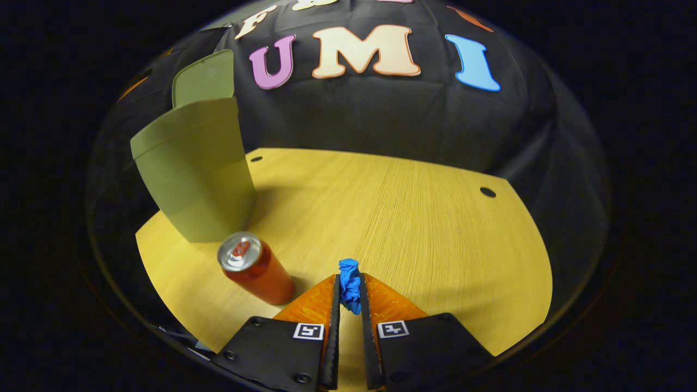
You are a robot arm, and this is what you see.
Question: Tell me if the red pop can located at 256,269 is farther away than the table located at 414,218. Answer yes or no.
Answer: No.

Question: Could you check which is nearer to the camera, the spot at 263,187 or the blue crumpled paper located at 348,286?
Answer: The blue crumpled paper located at 348,286.

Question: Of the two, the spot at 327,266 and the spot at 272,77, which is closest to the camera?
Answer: The spot at 327,266.

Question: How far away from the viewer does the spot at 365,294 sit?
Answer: 10.0 cm.

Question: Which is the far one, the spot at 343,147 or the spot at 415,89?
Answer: The spot at 343,147.

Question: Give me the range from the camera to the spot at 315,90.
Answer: 51.8 cm.

